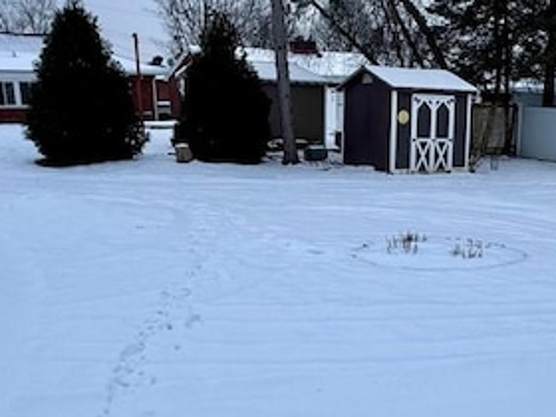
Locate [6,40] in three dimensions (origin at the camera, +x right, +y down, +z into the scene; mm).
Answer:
(-11663, -7177, 34493)

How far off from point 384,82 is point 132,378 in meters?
12.6

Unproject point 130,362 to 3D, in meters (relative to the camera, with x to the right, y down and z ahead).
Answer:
(-0.79, 0.85, 3.95)

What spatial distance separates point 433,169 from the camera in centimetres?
1567

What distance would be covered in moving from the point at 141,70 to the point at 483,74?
1703 centimetres

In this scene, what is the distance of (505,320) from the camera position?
14.8ft

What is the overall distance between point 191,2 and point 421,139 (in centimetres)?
2871

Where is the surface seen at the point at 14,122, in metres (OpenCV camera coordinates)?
(-9.89, -3.15, 29.61)

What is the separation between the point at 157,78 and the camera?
111 feet

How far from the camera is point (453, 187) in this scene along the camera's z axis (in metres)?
12.8

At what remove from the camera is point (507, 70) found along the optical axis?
20727 mm

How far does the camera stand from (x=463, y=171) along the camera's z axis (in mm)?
15788

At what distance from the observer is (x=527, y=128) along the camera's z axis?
20.0 m

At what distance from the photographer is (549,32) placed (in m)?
19.0

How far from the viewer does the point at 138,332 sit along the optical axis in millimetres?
4446
